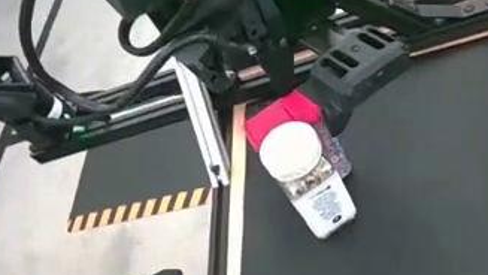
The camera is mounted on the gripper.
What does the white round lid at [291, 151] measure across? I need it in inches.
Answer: 1.7 inches
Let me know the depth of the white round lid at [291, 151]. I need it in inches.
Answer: 13.9 inches
